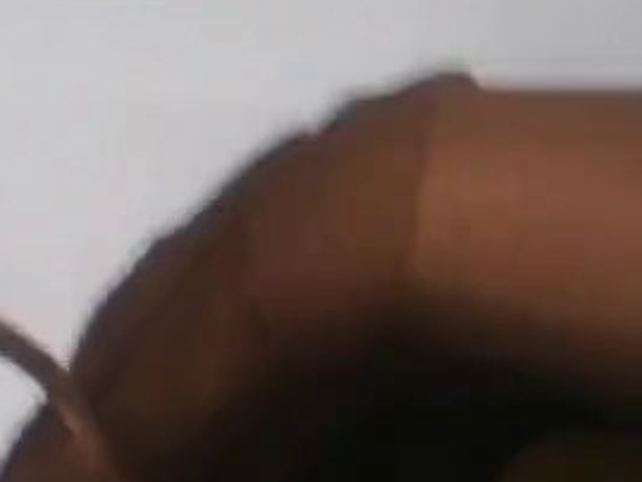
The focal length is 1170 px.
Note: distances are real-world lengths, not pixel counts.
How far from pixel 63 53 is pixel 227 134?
4.85 inches

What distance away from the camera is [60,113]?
594 millimetres

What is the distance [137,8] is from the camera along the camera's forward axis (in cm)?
62.4

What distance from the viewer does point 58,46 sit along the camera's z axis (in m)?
0.62

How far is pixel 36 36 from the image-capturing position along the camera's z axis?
2.074ft

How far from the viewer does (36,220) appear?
1.827 feet

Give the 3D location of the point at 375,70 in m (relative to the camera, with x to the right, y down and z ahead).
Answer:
(0.025, -0.080, 0.554)

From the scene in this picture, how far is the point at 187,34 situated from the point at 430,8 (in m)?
0.13

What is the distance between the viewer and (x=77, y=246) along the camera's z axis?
54.1cm

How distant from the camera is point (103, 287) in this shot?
0.52 metres

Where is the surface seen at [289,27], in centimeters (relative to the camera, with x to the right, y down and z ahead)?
(-1.6, -10.6, 58.6)

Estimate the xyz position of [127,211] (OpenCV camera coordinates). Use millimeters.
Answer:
(-91, -14, 545)

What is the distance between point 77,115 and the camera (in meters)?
0.59

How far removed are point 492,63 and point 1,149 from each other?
248 mm

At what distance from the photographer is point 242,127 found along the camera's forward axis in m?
0.56
